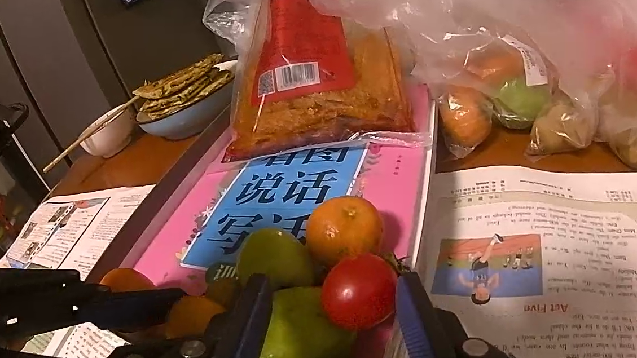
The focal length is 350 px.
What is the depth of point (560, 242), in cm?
16.9
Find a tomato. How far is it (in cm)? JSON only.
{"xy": [358, 297], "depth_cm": 12.4}
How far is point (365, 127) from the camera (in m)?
0.279
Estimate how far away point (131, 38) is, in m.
0.884
